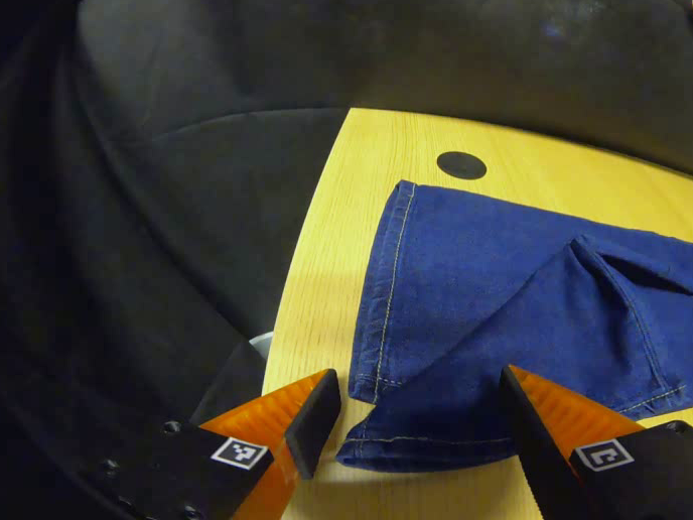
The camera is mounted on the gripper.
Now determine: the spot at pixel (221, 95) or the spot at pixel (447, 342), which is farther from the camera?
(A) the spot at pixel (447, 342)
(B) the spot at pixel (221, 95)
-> B
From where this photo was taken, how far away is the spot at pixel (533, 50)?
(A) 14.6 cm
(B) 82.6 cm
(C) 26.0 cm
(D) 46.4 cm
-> C
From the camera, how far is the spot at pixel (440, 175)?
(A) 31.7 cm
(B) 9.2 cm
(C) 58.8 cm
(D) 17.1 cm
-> A
